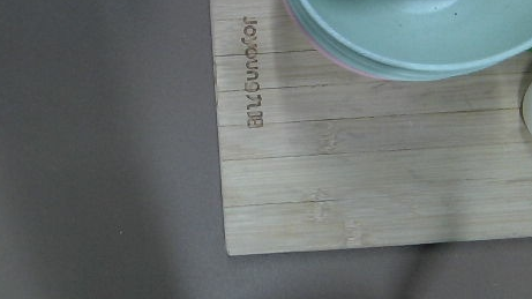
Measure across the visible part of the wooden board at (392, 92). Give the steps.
Actual span: about 19.9 cm
Edges: (217, 103), (527, 84)
Span in the image = sqrt((527 - 217)^2 + (103 - 84)^2) = 311 px
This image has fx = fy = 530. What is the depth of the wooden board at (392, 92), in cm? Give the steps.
Depth = focal length * actual span / span in the image = 530 * 19.9 / 311 = 33.9 cm
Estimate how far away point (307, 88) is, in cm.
34.2
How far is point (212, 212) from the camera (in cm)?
36.3
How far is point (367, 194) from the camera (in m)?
0.349
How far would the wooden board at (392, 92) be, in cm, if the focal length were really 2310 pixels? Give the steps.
Depth = focal length * actual span / span in the image = 2310 * 19.9 / 311 = 147.8 cm
